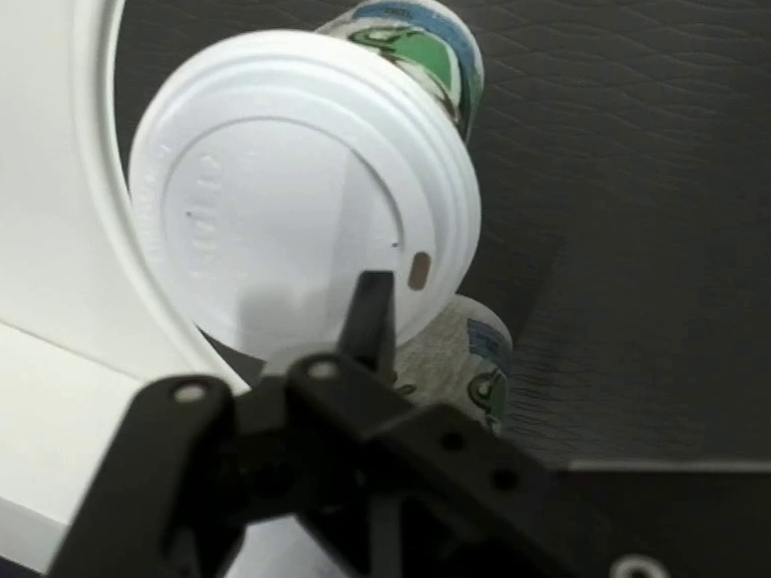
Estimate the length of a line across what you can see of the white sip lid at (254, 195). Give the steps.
Actual size ~ 8.5 cm
Opposite edges: (132, 210), (472, 169)
Size in pixels = sqrt((472 - 132)**2 + (210 - 169)**2) = 342 px
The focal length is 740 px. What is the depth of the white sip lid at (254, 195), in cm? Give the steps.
Depth = focal length * actual size / size in pixels = 740 * 8.5 / 342 = 18.4 cm
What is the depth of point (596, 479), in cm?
9.4
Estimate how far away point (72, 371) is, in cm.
49.6
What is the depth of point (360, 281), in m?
0.15
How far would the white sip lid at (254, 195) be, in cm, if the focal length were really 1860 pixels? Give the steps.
Depth = focal length * actual size / size in pixels = 1860 * 8.5 / 342 = 46.2 cm
